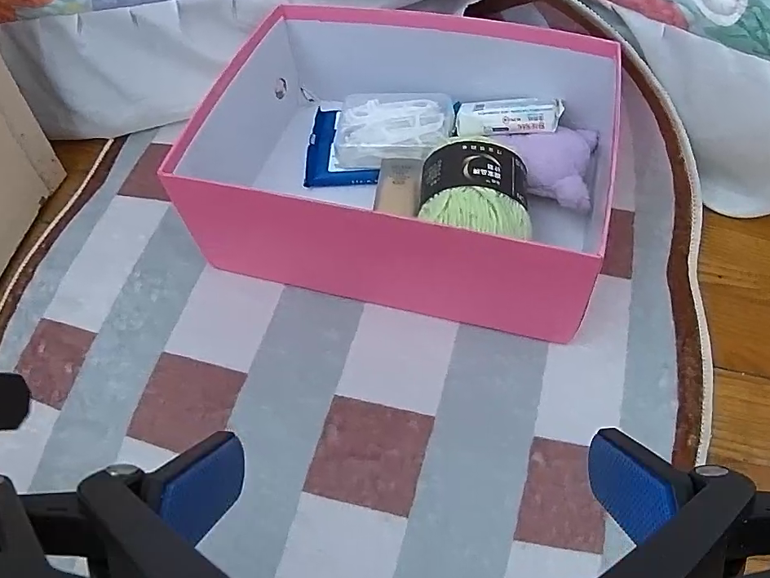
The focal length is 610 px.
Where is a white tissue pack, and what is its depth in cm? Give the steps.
Pixel: (508, 117)
Edge pixels: (454, 120), (562, 114)
Span in pixels = sqrt((562 - 454)**2 + (120 - 114)**2) = 108 px
Physical span ~ 8.4 cm
Depth = focal length * physical span / span in pixels = 610 * 8.4 / 108 = 47.4 cm
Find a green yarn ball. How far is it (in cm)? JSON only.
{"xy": [475, 201], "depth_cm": 38.3}
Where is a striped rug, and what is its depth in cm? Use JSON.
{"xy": [341, 454], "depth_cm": 37.3}
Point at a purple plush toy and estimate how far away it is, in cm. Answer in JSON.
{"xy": [565, 172], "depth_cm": 43.2}
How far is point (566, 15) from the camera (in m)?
0.441
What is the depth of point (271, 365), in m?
0.407
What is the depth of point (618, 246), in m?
0.454
